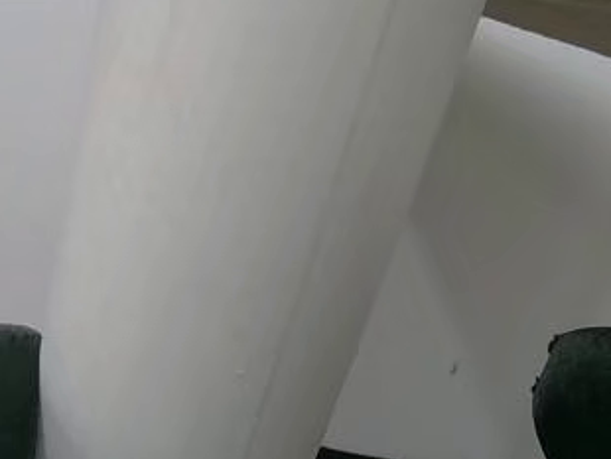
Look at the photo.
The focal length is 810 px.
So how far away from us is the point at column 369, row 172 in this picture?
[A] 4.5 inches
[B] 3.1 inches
B
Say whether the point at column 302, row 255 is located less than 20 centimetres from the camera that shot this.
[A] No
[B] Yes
B
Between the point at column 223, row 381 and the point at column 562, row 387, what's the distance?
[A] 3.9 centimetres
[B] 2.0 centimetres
A
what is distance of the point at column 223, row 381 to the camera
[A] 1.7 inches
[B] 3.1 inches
B
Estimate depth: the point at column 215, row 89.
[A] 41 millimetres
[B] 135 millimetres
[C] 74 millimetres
C
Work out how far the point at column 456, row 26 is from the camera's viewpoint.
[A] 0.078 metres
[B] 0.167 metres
A
